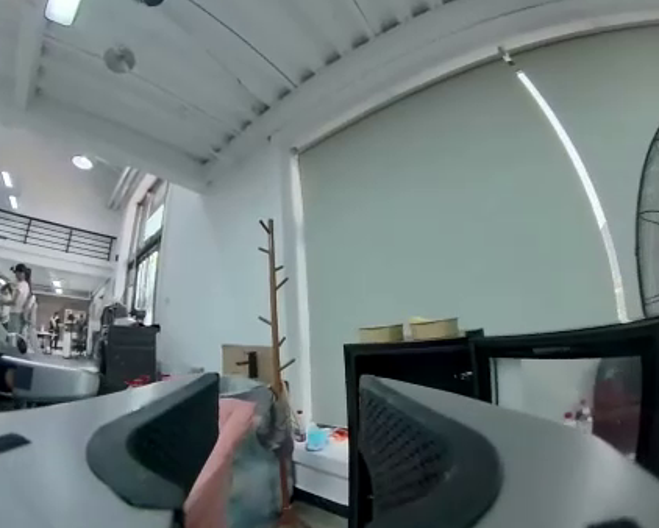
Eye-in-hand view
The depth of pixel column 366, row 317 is 138 cm.
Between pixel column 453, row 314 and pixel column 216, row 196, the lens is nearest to pixel column 453, row 314.
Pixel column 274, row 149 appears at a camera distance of 180 cm.
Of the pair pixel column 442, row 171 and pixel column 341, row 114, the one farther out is pixel column 341, row 114.
